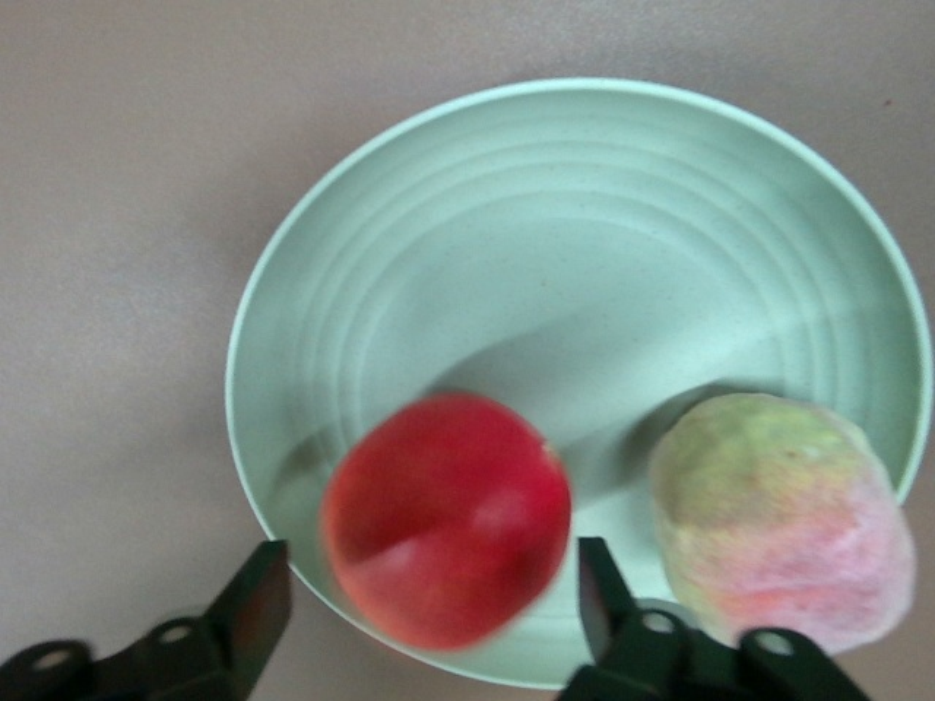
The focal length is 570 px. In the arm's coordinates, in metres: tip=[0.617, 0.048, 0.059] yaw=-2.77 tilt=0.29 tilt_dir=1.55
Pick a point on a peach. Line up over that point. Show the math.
Peach: at (775, 517)
Going straight down, the gripper lands at: (433, 558)
Gap right in the image ≈ 0.093 m
Gap up in the image ≈ 0.018 m
Image right, in the arm's axes = (cos(yaw), sin(yaw)) = (cos(-2.77), sin(-2.77)) = (-0.932, -0.363)
Image up, in the arm's axes = (-sin(yaw), cos(yaw)) = (0.363, -0.932)
Move = gap right × image right + gap up × image up = 0.093 × (-0.932, -0.363) + 0.018 × (0.363, -0.932) = (-0.080, -0.051) m
Goal = tip + move = (0.617, 0.048) + (-0.080, -0.051) = (0.537, -0.003) m
Distance to move = √((-0.080)² + (-0.051)²) = 0.095 m
Lined up to begin with (within 0.02 m)? 0.095 ≥ 0.02, so no
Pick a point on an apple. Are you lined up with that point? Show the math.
Apple: at (446, 517)
Going straight down, the gripper lands at: (433, 558)
Gap right in the image ≈ 0.003 m
Gap up in the image ≈ 0.014 m
Image right, in the arm's axes = (cos(yaw), sin(yaw)) = (cos(-2.77), sin(-2.77)) = (-0.932, -0.363)
Image up, in the arm's axes = (-sin(yaw), cos(yaw)) = (0.363, -0.932)
Move = gap right × image right + gap up × image up = 0.003 × (-0.932, -0.363) + 0.014 × (0.363, -0.932) = (0.002, -0.014) m
Goal = tip + move = (0.617, 0.048) + (0.002, -0.014) = (0.619, 0.034) m
Distance to move = √(0.002² + (-0.014)²) = 0.014 m
Lined up (within 0.02 m)? 0.014 < 0.02, so yes
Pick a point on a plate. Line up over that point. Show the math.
Plate: at (585, 249)
Going straight down, the gripper lands at: (433, 558)
Gap right in the image ≈ 0.043 m
Gap up in the image ≈ 0.078 m
Image right, in the arm's axes = (cos(yaw), sin(yaw)) = (cos(-2.77), sin(-2.77)) = (-0.932, -0.363)
Image up, in the arm's axes = (-sin(yaw), cos(yaw)) = (0.363, -0.932)
Move = gap right × image right + gap up × image up = 0.043 × (-0.932, -0.363) + 0.078 × (0.363, -0.932) = (-0.012, -0.088) m
Goal = tip + move = (0.617, 0.048) + (-0.012, -0.088) = (0.605, -0.040) m
Distance to move = √((-0.012)² + (-0.088)²) = 0.089 m
Lined up to begin with (within 0.02 m)? 0.089 ≥ 0.02, so no
